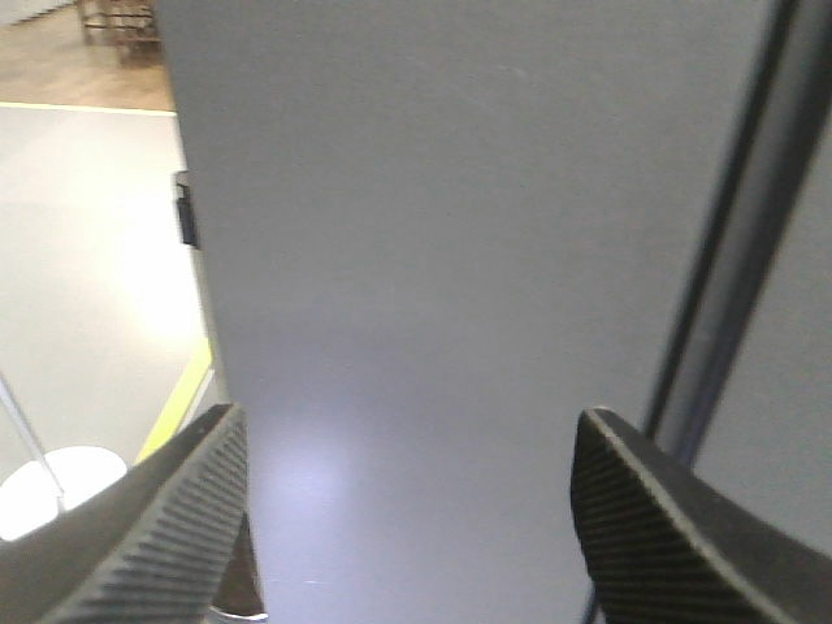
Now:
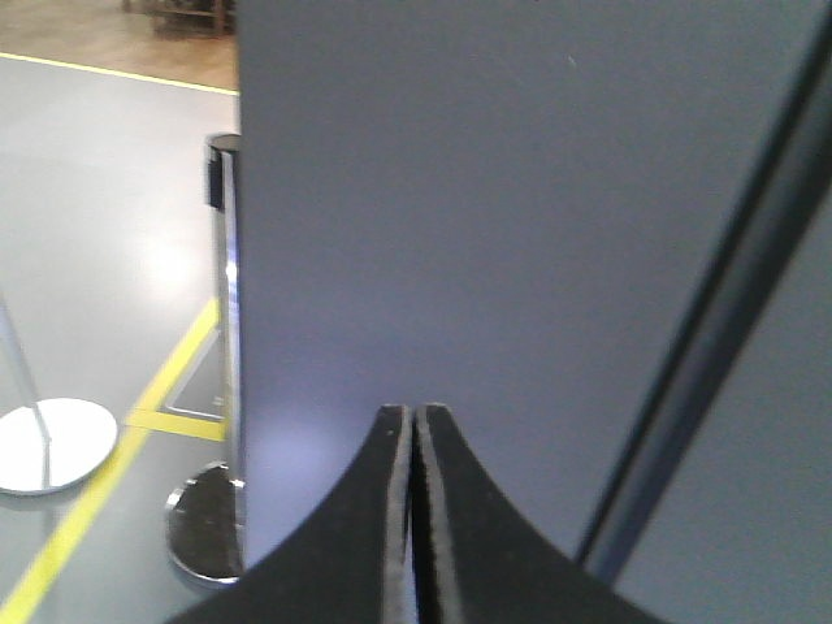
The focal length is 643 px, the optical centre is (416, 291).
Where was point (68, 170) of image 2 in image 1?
[48, 214]
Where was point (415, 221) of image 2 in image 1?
[384, 253]
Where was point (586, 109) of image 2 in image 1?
[544, 122]
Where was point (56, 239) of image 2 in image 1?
[44, 286]
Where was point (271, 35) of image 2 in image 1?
[208, 85]
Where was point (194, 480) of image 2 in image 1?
hidden
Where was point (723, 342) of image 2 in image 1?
[716, 334]
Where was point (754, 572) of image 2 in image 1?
hidden
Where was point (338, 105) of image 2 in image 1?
[288, 147]
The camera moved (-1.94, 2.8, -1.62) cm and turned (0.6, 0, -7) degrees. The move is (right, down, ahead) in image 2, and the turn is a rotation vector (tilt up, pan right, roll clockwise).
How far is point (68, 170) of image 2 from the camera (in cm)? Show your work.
In image 1: (48, 214)
Lens distortion: small
Without the rotation = (48, 214) rotated by (-0.6, 0, 7) degrees = (60, 177)
Parallax in x = 60 − 68 = -8 px, too small to triangulate
Depth by eye ≈ 274.4 cm
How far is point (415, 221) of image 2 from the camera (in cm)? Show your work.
In image 1: (384, 253)
Lens distortion: small
Without the rotation = (384, 253) rotated by (-0.6, 0, 7) degrees = (388, 256)
Parallax in y = 256 − 221 = 35 px
Pixels from centre = 256 − 291 = -35 px
Depth = (focal length × move down − pixels from centre × move ahead) ÷ parallax = (643 × 2.8 − (-35) × (-1.62)) ÷ 35 = (1800.4 − 56.7) ÷ 35 = 1743.7 ÷ 35 = 49.8 cm
